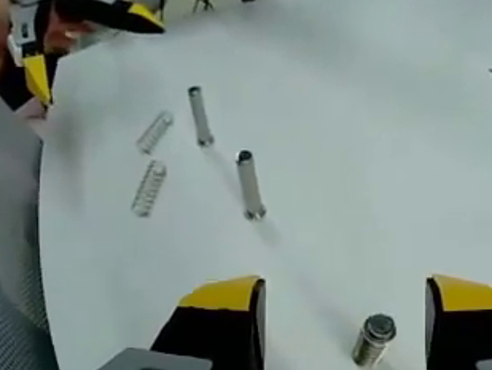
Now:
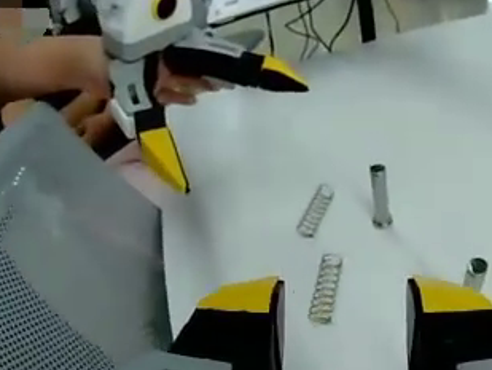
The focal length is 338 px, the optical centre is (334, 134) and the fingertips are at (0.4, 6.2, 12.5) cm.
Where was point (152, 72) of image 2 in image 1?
[44, 16]
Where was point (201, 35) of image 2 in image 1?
out of view
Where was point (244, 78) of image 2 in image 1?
[116, 23]
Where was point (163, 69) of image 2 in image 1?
[54, 15]
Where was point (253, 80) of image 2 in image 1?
[123, 25]
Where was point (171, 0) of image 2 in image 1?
out of view
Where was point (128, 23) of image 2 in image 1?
out of view
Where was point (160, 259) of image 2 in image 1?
[36, 181]
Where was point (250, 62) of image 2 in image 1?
[120, 8]
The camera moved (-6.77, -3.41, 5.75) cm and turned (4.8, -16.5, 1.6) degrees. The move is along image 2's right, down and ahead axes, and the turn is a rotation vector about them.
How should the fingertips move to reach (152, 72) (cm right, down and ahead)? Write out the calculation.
Match in image 1: (44, 16)
Lens distortion: too large to triangulate
Depth ≈ 24.8 cm
Right of the camera ≈ -15.2 cm
Down from the camera ≈ -5.1 cm
Offset = (right, down, depth) - fingertips = (-15.2, -5.1, 24.8) - (0.4, 6.2, 12.5) = (-15.6, -11.3, 12.3) cm
If I closed now, would that point be between the fingertips? no
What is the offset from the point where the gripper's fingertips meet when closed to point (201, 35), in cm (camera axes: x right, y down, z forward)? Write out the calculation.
Match in image 1: out of view, so can't triangulate
Depth ≈ 27.9 cm
Right of the camera ≈ -12.1 cm
Down from the camera ≈ -8.9 cm
Offset = (right, down, depth) - fingertips = (-12.1, -8.9, 27.9) - (0.4, 6.2, 12.5) = (-12.5, -15.1, 15.4) cm
If I closed now, would that point be between the fingertips? no
